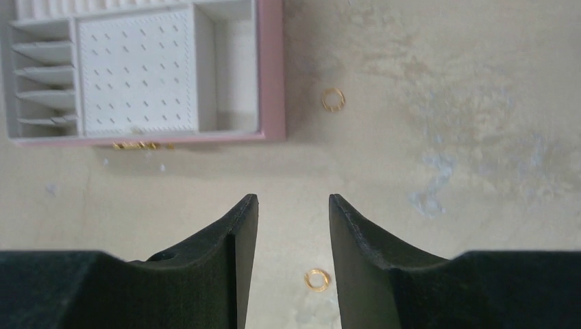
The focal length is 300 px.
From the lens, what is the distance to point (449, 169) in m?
0.27

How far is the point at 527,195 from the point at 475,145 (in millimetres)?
63

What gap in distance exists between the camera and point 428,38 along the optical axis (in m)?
0.27

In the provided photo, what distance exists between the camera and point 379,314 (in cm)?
6.1

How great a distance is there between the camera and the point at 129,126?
0.786 feet

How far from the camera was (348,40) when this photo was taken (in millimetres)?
277

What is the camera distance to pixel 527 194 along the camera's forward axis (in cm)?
26.0

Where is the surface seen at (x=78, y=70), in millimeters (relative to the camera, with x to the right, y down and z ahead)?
(-180, -82, 242)

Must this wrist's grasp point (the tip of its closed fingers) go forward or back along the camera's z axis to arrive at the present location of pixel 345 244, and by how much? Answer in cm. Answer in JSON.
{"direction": "back", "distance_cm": 5.5}

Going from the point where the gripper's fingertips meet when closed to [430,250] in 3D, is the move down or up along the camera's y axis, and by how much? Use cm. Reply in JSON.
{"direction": "down", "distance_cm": 6.1}

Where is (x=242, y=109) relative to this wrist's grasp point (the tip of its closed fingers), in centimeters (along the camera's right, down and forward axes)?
(-4.4, -6.7, 10.5)

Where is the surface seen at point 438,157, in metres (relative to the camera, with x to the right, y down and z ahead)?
(0.130, -0.011, 0.271)

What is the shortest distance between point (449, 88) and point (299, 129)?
0.462ft

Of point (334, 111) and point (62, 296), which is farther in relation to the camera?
point (334, 111)

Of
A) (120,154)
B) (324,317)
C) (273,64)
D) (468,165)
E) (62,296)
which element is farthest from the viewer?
(120,154)

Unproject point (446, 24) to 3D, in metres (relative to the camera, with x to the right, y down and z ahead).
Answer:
(0.133, -0.129, 0.262)

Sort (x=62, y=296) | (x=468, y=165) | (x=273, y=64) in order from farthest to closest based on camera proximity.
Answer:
1. (x=468, y=165)
2. (x=273, y=64)
3. (x=62, y=296)

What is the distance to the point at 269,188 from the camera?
30.1cm

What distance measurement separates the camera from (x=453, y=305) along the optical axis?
0.123 ft

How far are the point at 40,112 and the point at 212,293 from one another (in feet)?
0.99

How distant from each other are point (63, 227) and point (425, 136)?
0.42 meters

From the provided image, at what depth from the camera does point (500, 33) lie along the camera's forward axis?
255 millimetres

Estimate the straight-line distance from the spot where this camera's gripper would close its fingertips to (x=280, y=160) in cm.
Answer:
15.0

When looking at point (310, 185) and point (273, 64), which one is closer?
point (273, 64)

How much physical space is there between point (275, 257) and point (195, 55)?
202 mm

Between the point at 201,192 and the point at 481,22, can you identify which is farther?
the point at 201,192

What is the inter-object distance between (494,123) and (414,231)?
120 millimetres
